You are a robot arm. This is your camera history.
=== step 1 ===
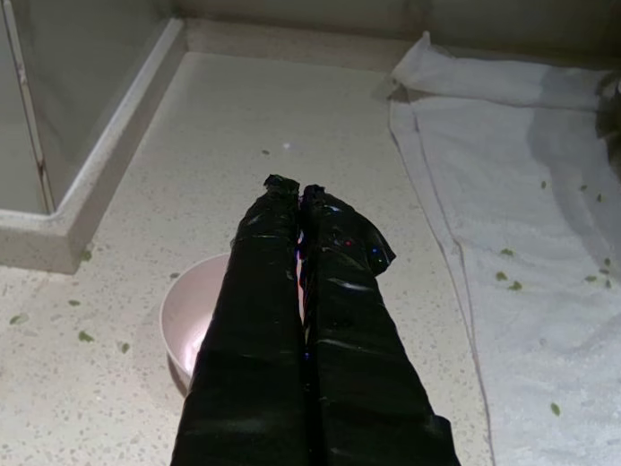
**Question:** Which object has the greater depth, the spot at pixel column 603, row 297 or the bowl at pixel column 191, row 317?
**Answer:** the spot at pixel column 603, row 297

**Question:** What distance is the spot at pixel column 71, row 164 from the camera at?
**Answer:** 43.1 centimeters

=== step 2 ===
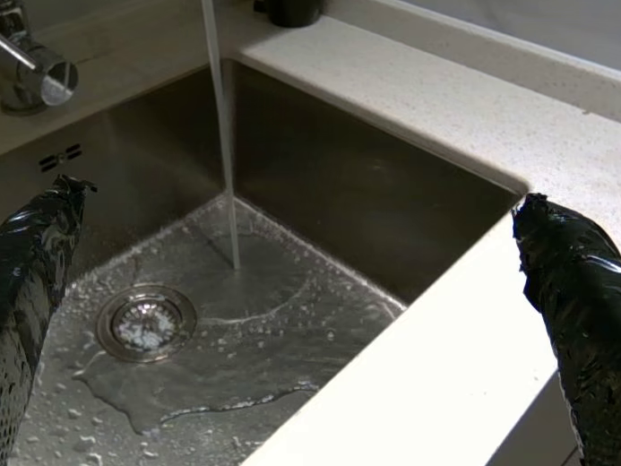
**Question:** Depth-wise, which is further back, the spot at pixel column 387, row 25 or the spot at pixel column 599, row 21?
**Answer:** the spot at pixel column 387, row 25

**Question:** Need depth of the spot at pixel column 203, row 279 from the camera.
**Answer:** 71.9 centimeters

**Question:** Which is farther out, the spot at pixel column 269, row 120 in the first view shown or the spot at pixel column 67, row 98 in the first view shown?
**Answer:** the spot at pixel column 269, row 120 in the first view shown

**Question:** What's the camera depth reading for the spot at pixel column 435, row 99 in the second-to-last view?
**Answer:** 67.2 centimeters

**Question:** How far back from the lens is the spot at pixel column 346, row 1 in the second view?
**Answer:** 78.1 centimeters

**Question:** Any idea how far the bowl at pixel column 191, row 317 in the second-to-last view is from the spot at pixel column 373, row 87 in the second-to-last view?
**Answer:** 42.1 centimeters

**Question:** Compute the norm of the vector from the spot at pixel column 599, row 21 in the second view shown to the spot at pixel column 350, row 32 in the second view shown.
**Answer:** 28.0 centimeters

